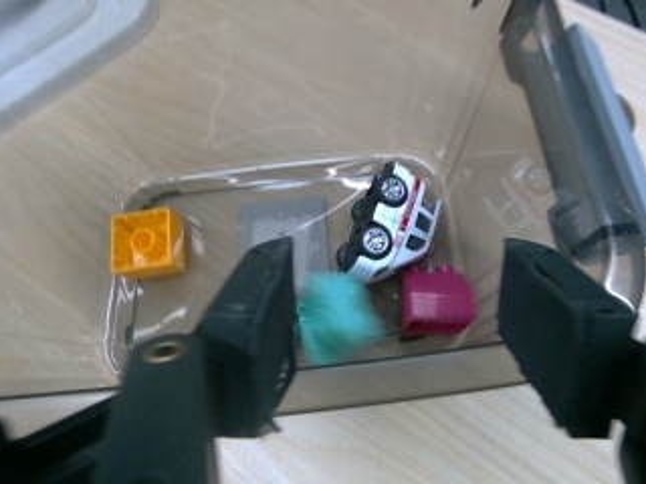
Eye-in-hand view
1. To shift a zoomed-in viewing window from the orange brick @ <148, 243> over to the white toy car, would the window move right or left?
Right.
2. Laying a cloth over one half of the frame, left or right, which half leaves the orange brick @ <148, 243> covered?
Left.
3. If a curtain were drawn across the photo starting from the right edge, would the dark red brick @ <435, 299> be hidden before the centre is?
Yes.
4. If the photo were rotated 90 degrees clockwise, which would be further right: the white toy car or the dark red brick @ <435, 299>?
The white toy car.
